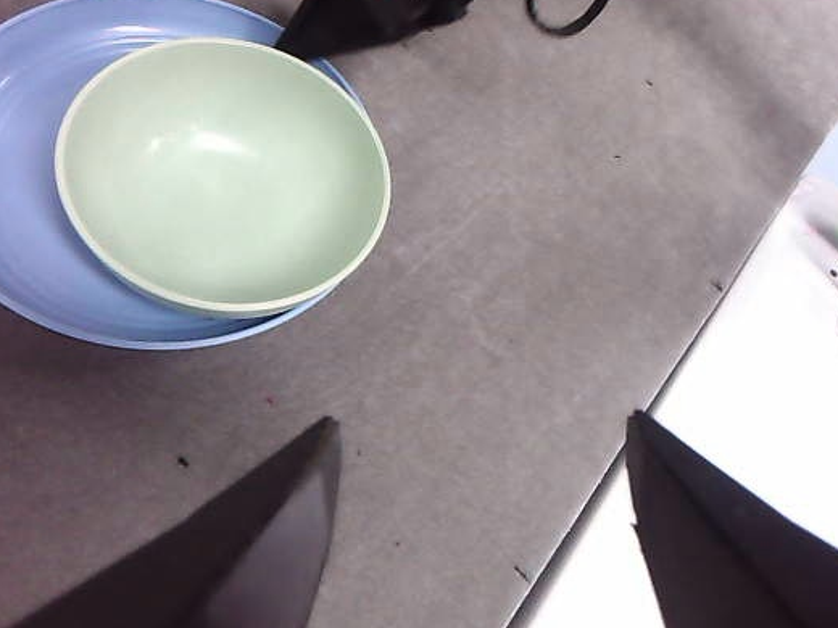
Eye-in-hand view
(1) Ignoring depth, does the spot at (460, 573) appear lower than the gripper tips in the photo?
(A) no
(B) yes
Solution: B
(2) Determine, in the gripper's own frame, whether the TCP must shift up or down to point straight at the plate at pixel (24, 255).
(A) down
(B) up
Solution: A
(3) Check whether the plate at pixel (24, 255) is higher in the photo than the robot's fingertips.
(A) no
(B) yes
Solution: B
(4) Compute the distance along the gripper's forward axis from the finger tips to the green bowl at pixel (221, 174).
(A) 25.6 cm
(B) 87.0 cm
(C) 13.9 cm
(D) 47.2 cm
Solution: A
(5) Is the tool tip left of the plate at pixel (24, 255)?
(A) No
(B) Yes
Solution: A
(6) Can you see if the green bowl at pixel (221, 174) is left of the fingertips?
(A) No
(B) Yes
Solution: B
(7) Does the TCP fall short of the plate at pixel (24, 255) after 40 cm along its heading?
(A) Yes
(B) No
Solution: B
